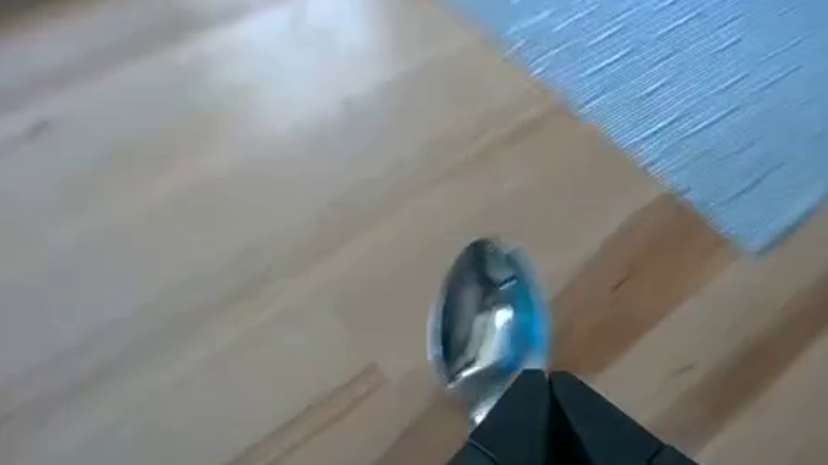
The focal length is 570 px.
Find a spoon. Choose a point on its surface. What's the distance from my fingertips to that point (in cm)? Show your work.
Where the fingertips would meet: at (552, 401), depth ≈ 11.0 cm
Spoon: at (486, 325), depth ≈ 20.9 cm
Ahead = object depth - fingertip depth = 20.9 - 11.0 = 9.9 cm
Right of the fingertips ≈ -1.5 cm
Down from the fingertips ≈ -1.0 cm
Straight-line distance = √(ahead² + right² + down²) = √(9.9² + (-1.5)² + (-1.0)²) = 10.1 cm
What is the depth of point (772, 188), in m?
0.26
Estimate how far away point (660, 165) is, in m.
0.26
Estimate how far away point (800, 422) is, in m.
0.21
